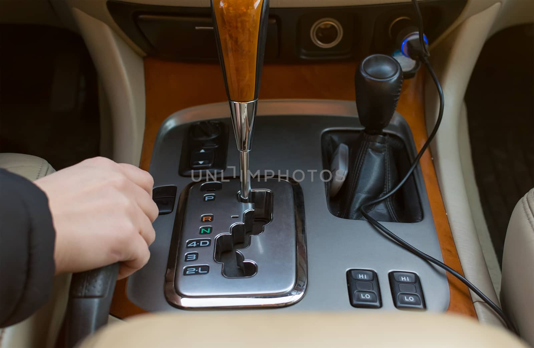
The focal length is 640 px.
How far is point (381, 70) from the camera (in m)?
0.554
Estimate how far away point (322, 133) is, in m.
0.655
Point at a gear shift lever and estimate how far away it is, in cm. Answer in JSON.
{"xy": [378, 147], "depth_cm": 59.7}
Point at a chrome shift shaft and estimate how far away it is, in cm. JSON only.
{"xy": [243, 139], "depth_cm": 50.4}
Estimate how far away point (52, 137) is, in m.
0.876
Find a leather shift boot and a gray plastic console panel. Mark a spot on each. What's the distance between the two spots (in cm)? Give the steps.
Leather shift boot: pixel (372, 177), depth ~ 59.5 cm
Gray plastic console panel: pixel (324, 231), depth ~ 55.9 cm
Difference across the image ~ 6.7 cm
Depth difference = 59.5 - 55.9 = 3.6 cm
Distance = sqrt(difference across the image**2 + depth difference**2) = sqrt(6.7**2 + 3.6**2) = 7.6 cm
